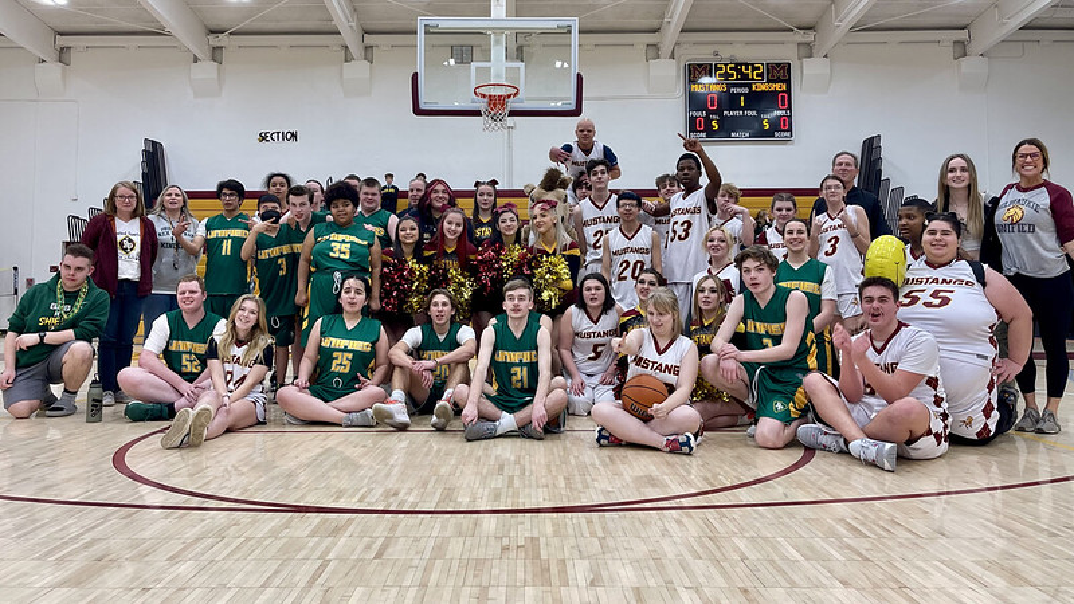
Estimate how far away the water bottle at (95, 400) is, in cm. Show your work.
Edges: (96, 378), (93, 423)
Real size ~ 33.0 cm
Size in pixels = sqrt((96 - 93)**2 + (423 - 378)**2) = 45 px
Focal length ~ 660 px
Distance = focal length * real size / size in pixels = 660 * 33.0 / 45 = 484.0 cm
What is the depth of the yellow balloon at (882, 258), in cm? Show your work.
Edges: (895, 236), (895, 285)
Real size ~ 28.8 cm
Size in pixels = 285 - 236 = 49 px
Distance = focal length * real size / size in pixels = 660 * 28.8 / 49 = 387.9 cm
